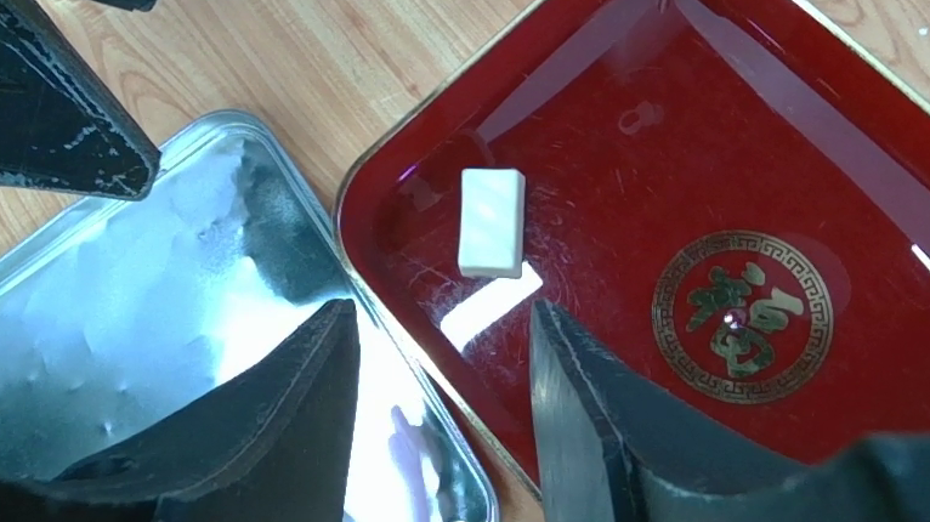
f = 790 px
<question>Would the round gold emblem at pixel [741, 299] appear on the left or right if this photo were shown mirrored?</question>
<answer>left</answer>
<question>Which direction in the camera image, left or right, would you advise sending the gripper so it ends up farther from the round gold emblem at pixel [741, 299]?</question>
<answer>left</answer>
